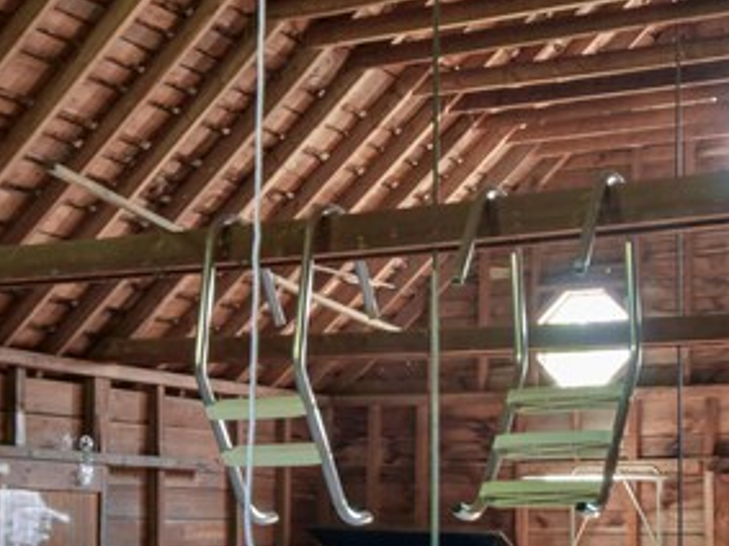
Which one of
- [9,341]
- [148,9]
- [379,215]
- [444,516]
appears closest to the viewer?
[379,215]

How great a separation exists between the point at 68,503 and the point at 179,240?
4.62m

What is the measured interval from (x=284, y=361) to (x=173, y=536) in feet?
5.89

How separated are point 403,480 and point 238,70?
5140mm

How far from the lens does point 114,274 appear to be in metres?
6.53

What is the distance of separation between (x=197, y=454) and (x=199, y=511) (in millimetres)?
457

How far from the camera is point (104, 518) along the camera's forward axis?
10619mm

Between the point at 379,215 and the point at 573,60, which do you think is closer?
the point at 379,215

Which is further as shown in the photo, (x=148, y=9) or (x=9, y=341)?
(x=9, y=341)

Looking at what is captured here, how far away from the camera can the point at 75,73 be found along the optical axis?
780cm

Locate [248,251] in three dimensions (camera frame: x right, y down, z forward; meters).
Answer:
(-0.44, -0.08, 5.65)

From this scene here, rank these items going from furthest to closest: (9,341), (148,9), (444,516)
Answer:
1. (444,516)
2. (9,341)
3. (148,9)

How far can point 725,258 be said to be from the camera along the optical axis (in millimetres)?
11640

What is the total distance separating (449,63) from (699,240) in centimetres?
299

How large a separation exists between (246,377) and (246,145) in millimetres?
3091

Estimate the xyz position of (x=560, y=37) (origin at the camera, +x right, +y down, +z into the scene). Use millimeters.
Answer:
(1186, -1425, 9003)

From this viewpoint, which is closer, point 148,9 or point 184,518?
point 148,9

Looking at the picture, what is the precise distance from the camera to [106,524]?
10719 millimetres

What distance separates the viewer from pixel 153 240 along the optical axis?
632 centimetres

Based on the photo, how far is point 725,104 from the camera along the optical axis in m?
11.2

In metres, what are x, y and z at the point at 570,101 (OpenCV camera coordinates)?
(1.53, -1.27, 11.00)

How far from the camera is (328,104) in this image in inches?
368

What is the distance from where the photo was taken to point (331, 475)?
13.0ft
